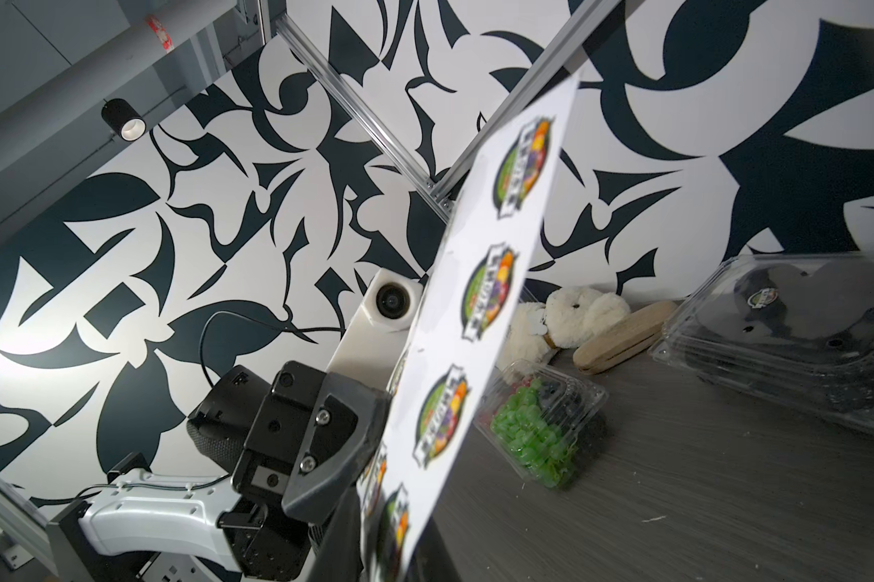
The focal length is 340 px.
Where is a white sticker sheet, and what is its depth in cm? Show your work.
Pixel: (461, 324)
Edges: (367, 577), (545, 94)
Apparent span = sqrt((545 - 367)^2 + (577 - 94)^2) = 515 px
Real span ≈ 10.8 cm
Depth = focal length * real span / apparent span = 340 * 10.8 / 515 = 7.1 cm
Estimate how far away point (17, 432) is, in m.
0.625
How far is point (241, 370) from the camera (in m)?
0.254
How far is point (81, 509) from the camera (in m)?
0.340
